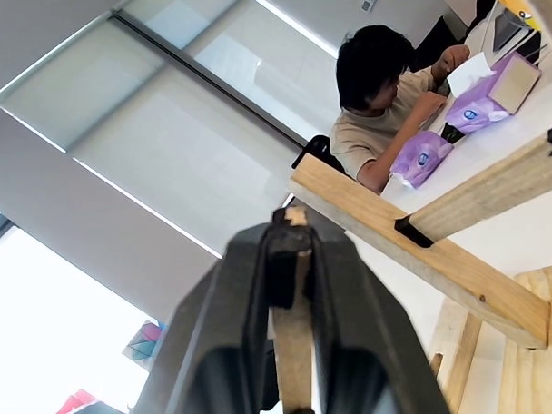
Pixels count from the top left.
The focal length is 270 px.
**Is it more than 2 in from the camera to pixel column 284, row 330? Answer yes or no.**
yes

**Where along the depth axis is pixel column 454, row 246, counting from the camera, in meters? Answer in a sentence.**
Looking through the camera, pixel column 454, row 246 is about 0.198 m away.

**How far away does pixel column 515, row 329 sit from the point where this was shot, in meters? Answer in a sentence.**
The distance from the camera to pixel column 515, row 329 is 0.179 m.

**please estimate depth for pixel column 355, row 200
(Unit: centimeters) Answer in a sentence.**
Seen from the camera, pixel column 355, row 200 lies at a depth of 21.1 cm.

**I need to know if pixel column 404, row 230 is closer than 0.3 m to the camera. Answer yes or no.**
yes

